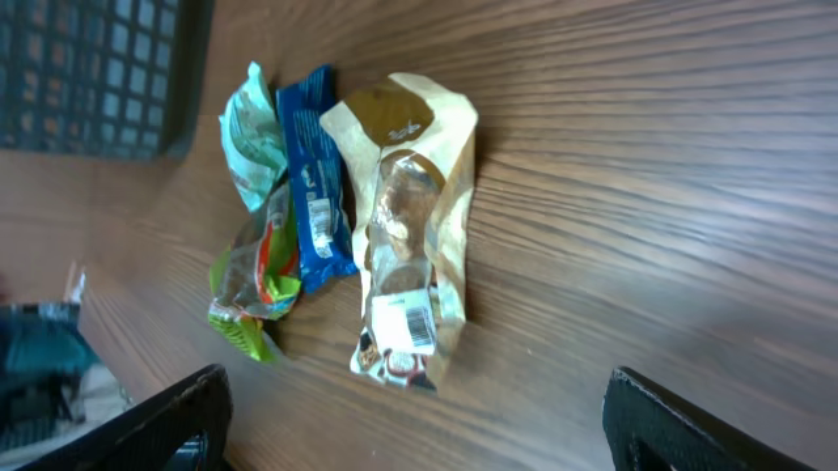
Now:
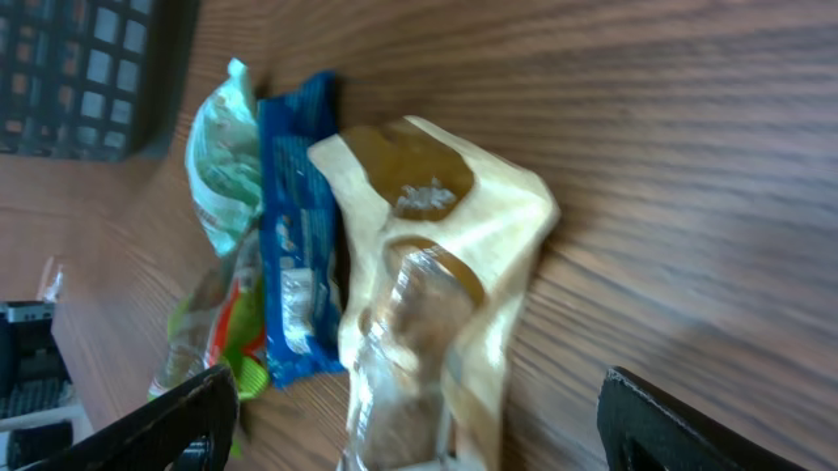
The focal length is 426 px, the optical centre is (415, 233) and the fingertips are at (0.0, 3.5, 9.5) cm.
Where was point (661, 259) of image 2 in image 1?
[548, 148]
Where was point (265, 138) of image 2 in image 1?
[285, 113]
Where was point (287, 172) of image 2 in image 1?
[305, 135]
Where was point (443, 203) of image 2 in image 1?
[415, 130]
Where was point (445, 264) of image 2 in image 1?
[419, 163]
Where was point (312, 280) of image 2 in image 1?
[330, 206]
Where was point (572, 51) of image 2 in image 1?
[491, 32]
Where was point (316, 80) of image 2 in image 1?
[319, 70]
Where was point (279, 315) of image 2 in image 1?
[308, 232]
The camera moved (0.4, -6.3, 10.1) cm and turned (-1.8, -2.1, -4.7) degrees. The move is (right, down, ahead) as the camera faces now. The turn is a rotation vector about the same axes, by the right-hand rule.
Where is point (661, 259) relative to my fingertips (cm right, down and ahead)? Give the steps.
In image 1: (548, 148)
Lens distortion: small
Without the rotation = (548, 148) rotated by (1.8, 2.1, 4.7) degrees = (573, 145)
Disparity in y = 145 − 259 = -114 px
Pixels from centre = 145 − 233 = -88 px
Depth = (focal length × move down − pixels from centre × move ahead) ÷ disparity = (426 × (-6.3) − (-88) × 10.1) ÷ (-114) = (-2683.8 − (-888.8)) ÷ (-114) = -1795 ÷ (-114) = 15.7 cm
Right of the camera = (x − centre x) × depth ÷ focal length = (661 − 415) × 15.7 ÷ 426 = 9.1 cm
Down from the camera = (y − centre y) × depth ÷ focal length = (259 − 233) × 15.7 ÷ 426 = 1.0 cm
Offset = (right, down, depth) − fingertips = (9.1, 1.0, 15.7) − (0.0, 3.5, 9.5) = (9.1, -2.5, 6.2) cm
Between the fingers? no
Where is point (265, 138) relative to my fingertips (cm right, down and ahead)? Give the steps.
In image 1: (285, 113)
Lens distortion: small
Without the rotation = (285, 113) rotated by (1.8, 2.1, 4.7) degrees = (311, 90)
Disparity in y = 90 − 138 = -48 px
Pixels from centre = 90 − 233 = -143 px
Depth = (focal length × move down − pixels from centre × move ahead) ÷ disparity = (426 × (-6.3) − (-143) × 10.1) ÷ (-48) = (-2683.8 − (-1444.3)) ÷ (-48) = -1239.5 ÷ (-48) = 25.8 cm
Right of the camera = (x − centre x) × depth ÷ focal length = (265 − 415) × 25.8 ÷ 426 = -9.1 cm
Down from the camera = (y − centre y) × depth ÷ focal length = (138 − 233) × 25.8 ÷ 426 = -5.8 cm
Offset = (right, down, depth) − fingertips = (-9.1, -5.8, 25.8) − (0.0, 3.5, 9.5) = (-9.1, -9.3, 16.3) cm
Between the fingers? no
